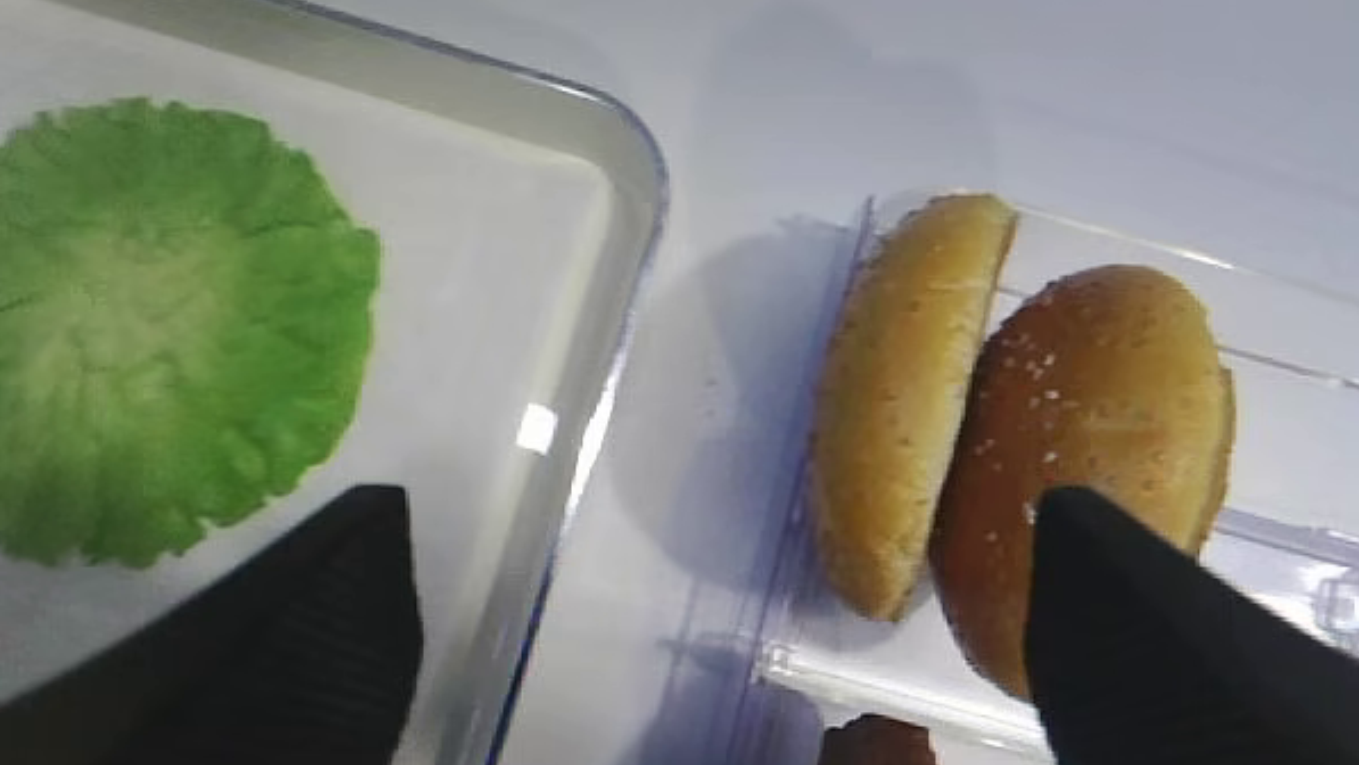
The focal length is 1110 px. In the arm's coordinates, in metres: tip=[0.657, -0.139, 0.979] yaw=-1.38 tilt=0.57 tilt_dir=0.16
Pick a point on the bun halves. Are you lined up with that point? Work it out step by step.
Bun halves: pixel (1093, 465)
Spot straight below the gripper: (710, 534)
Error right in the image ≈ 0.070 m
Error up in the image ≈ 0.013 m
Image right, in the arm's axes = (cos(yaw), sin(yaw)) = (cos(-1.38), sin(-1.38)) = (0.190, -0.982)
Image up, in the arm's axes = (-sin(yaw), cos(yaw)) = (0.982, 0.190)
Move = error right · image right + error up · image up = 0.070 · (0.190, -0.982) + 0.013 · (0.982, 0.190) = (0.026, -0.066) m
Target = tip + move = (0.657, -0.139) + (0.026, -0.066) = (0.683, -0.205) m
Distance to move = √(0.026² + (-0.066)²) = 0.071 m
Lined up (within 0.02 m)? 0.071 ≥ 0.02, so no
